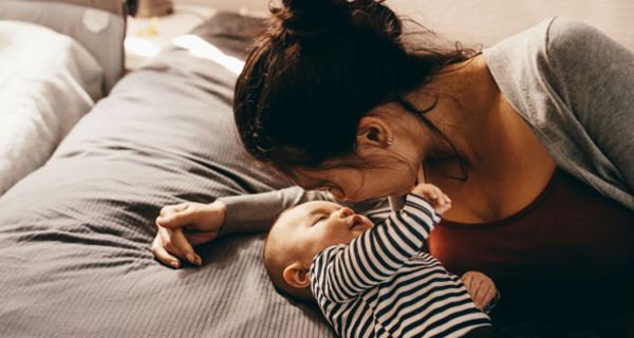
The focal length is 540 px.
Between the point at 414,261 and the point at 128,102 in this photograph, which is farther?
the point at 128,102

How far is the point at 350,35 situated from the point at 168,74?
92cm

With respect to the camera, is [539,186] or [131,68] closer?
[539,186]

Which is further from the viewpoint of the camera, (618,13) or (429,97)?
(618,13)

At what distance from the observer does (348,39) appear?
727mm

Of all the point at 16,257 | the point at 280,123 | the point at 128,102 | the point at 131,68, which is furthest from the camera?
the point at 131,68

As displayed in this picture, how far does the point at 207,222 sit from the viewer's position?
101cm

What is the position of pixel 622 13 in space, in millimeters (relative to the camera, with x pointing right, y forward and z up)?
(914, 1621, 466)

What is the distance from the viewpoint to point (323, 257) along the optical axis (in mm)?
911

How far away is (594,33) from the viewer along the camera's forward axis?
0.80 metres

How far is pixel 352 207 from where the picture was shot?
1.13 m

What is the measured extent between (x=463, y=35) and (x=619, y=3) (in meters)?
0.47

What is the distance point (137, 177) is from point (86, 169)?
0.11m

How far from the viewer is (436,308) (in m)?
0.83

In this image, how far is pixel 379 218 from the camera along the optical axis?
1.10 metres

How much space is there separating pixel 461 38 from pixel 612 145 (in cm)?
115

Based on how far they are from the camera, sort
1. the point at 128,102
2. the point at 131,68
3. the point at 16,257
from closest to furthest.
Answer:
the point at 16,257, the point at 128,102, the point at 131,68

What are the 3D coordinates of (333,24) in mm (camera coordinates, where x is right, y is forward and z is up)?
(22, 727, 193)

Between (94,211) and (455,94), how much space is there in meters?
0.67

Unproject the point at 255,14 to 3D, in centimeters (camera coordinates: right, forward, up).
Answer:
(-24, 207, 59)

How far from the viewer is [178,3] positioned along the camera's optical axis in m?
2.31

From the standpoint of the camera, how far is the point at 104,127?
1284 mm

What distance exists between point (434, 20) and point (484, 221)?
115 cm
